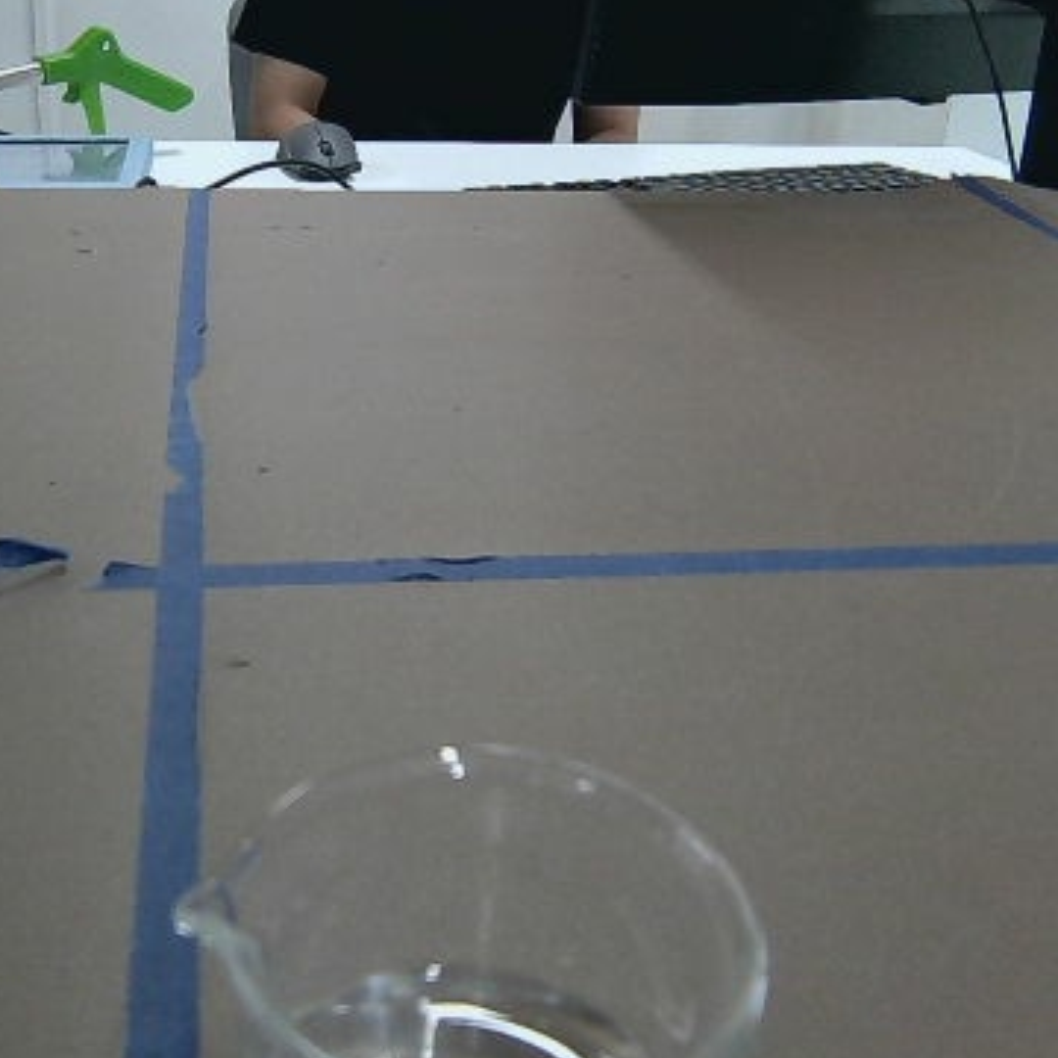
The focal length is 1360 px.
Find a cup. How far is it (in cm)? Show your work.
Pixel: (477, 956)
Endpoints: (180, 930), (762, 930)
Apparent size = 762 - 180 = 582 px
True size ≈ 8.9 cm
Depth = focal length × true size / apparent size = 1360 × 8.9 / 582 = 20.8 cm
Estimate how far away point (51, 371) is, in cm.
43.3
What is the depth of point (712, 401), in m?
0.427
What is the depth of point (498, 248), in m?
0.591
